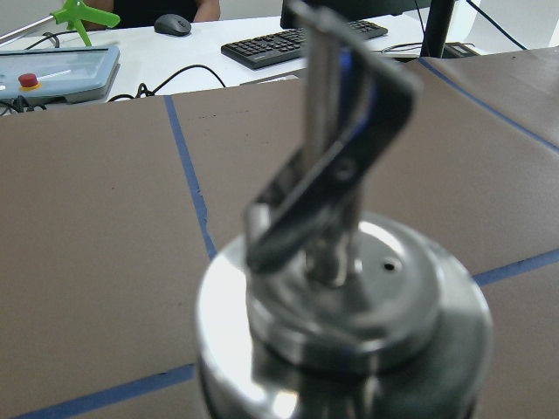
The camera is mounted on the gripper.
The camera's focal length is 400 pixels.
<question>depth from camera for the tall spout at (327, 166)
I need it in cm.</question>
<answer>12.6 cm or so.</answer>
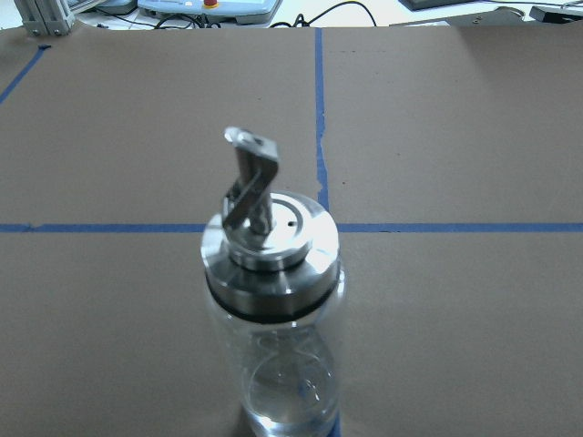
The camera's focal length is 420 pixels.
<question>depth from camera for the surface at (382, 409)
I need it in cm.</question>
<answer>27.2 cm or so.</answer>
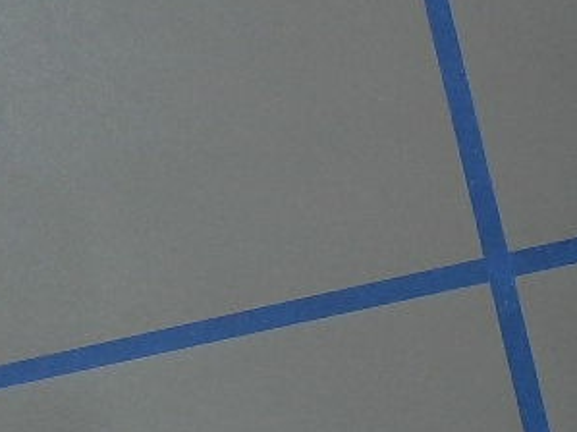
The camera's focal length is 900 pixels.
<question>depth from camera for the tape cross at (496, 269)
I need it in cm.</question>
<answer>35.7 cm or so.</answer>
